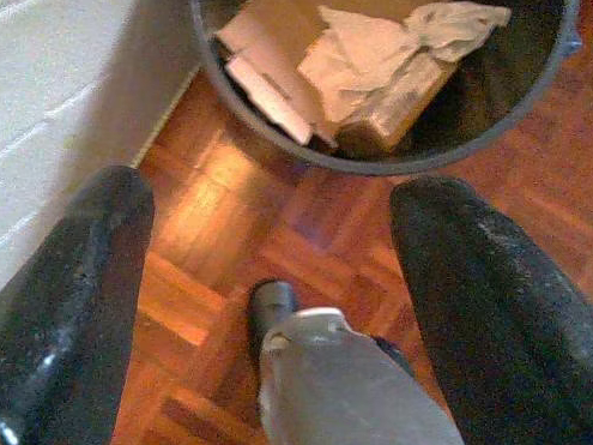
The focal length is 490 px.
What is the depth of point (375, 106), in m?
0.49
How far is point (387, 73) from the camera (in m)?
0.50
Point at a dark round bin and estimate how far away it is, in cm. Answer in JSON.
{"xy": [508, 74], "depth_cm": 41.2}
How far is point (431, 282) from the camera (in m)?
0.09
